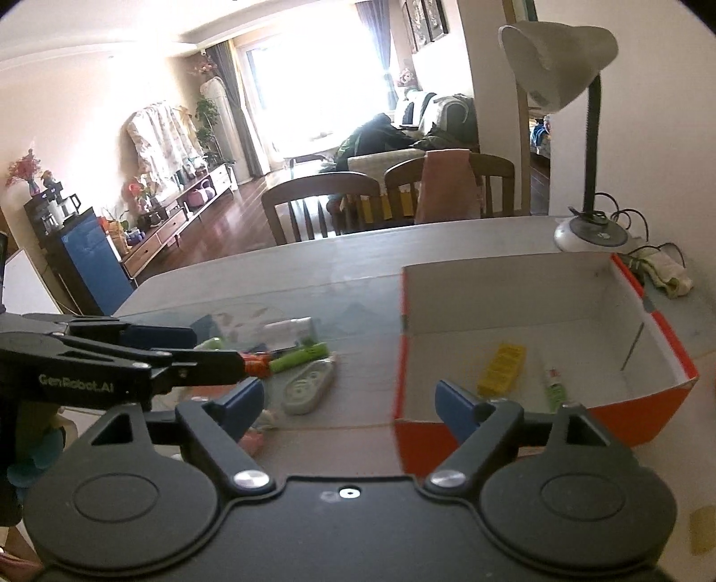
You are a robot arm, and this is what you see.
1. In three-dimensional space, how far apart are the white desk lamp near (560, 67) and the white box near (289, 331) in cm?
49.2 centimetres
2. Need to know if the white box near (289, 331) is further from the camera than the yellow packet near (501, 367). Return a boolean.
true
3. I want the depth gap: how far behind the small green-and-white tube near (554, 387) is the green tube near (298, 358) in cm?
13.3 centimetres
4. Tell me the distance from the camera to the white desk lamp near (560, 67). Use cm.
25.8 centimetres
